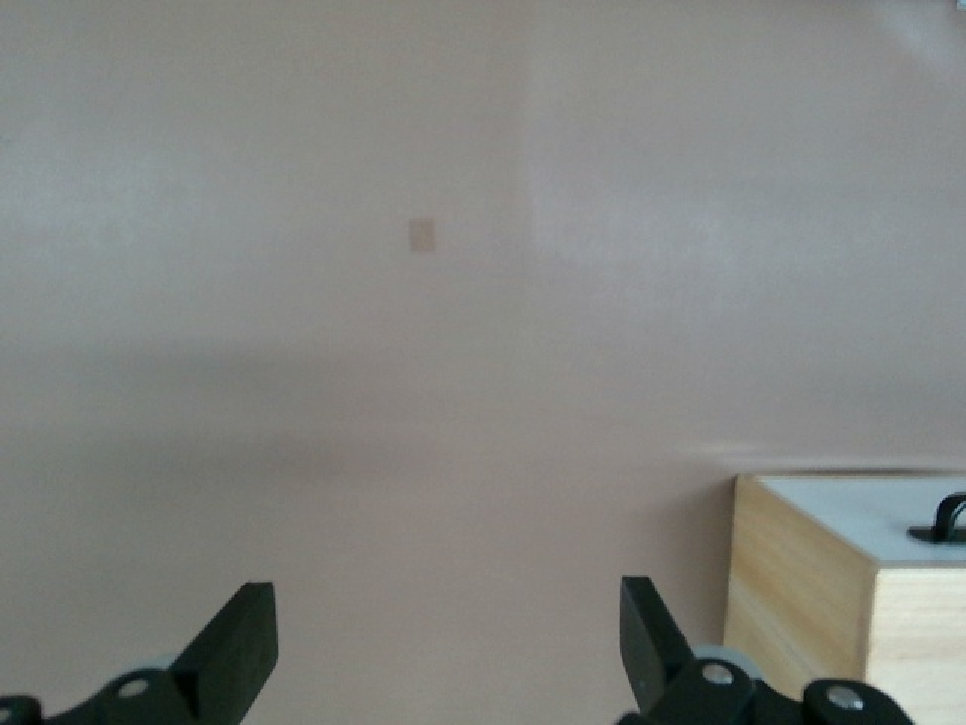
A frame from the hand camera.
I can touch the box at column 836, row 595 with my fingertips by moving 0.264 m to the right, 0.125 m down and 0.249 m forward.
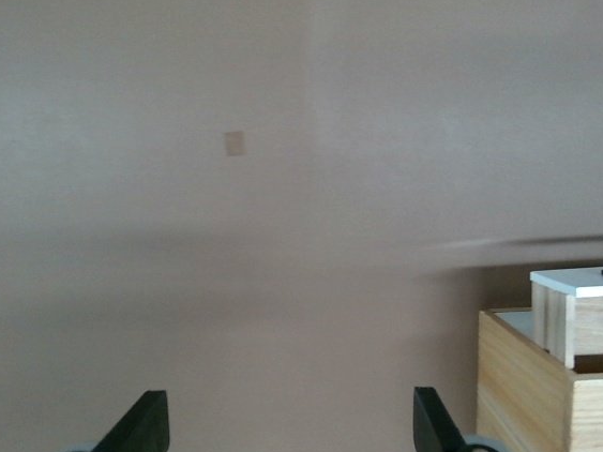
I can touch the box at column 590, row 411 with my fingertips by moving 0.245 m to the right, 0.103 m down and 0.183 m forward.
